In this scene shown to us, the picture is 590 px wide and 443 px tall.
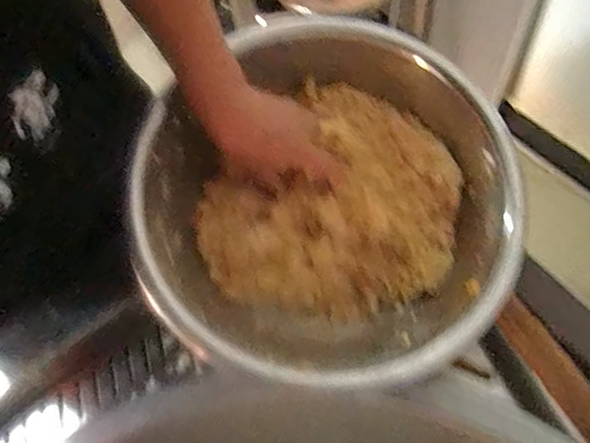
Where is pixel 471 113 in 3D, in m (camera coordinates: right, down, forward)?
(0.184, -0.113, 0.547)

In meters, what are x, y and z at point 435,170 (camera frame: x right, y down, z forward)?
(0.150, -0.055, 0.567)

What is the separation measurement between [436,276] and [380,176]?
12.2cm

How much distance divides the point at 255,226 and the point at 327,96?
178 millimetres

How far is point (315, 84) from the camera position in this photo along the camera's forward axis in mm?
614

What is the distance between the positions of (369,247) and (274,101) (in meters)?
0.177

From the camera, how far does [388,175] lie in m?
0.577

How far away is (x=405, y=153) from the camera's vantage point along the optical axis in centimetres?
57.9

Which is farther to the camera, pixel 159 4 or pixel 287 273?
pixel 287 273

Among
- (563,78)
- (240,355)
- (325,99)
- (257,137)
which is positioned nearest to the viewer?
(240,355)

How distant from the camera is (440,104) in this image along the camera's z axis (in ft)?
1.867

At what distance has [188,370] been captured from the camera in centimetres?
58.3

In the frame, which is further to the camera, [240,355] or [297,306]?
[297,306]

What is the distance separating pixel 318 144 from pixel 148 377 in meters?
0.309

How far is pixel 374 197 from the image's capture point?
1.838 feet

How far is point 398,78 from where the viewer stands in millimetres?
587

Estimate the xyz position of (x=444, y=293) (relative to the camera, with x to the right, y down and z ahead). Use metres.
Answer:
(0.149, 0.071, 0.530)

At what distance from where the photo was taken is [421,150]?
1.884ft

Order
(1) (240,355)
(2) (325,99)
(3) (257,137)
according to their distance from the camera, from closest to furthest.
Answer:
(1) (240,355), (3) (257,137), (2) (325,99)

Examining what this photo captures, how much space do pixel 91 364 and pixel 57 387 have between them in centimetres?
3.8

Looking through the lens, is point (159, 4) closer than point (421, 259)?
Yes

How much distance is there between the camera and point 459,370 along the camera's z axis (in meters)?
0.553

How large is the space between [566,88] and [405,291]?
3.711ft
